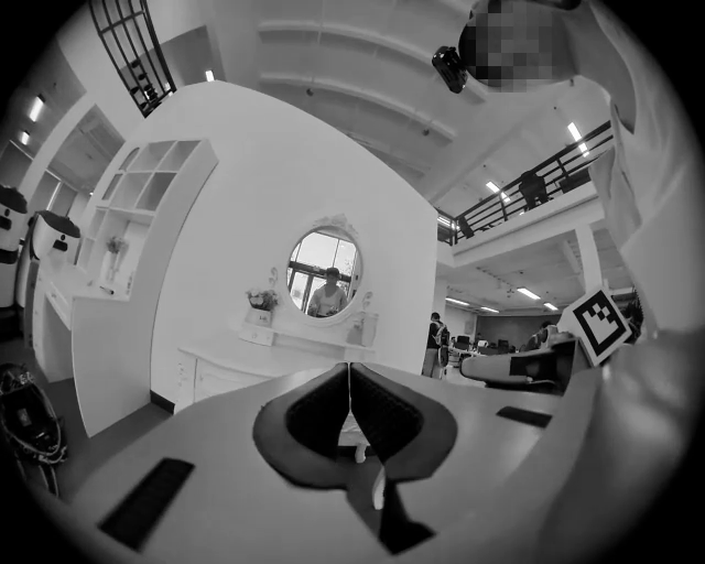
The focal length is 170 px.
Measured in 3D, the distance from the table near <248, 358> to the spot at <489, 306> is 8031 mm.
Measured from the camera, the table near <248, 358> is 562 mm away.
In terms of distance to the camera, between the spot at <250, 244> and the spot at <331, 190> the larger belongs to the spot at <331, 190>.
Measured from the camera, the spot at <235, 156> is 963 mm away.
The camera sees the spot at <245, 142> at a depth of 998 mm.
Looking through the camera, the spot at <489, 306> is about 5653 mm away.
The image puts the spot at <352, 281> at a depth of 1016 mm.
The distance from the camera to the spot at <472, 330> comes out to 6175 mm.
